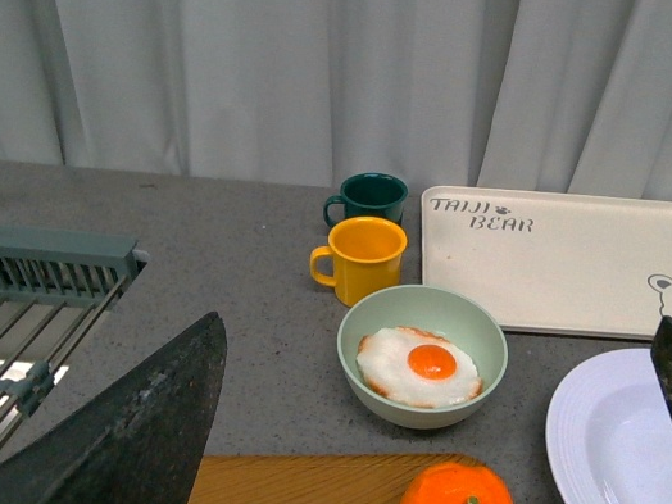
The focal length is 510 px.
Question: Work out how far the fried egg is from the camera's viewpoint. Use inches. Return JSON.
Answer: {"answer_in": 16.7}

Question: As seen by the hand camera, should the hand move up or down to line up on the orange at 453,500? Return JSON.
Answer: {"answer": "down"}

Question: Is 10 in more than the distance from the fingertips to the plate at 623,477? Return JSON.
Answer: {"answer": false}

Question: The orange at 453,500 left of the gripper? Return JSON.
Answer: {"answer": false}

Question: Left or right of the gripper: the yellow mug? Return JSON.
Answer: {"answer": "left"}

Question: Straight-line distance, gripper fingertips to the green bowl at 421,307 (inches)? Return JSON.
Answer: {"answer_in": 14.5}

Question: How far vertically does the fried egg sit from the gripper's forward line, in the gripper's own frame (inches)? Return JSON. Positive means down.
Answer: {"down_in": 9.4}

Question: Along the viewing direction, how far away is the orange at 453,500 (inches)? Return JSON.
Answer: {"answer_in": 11.3}

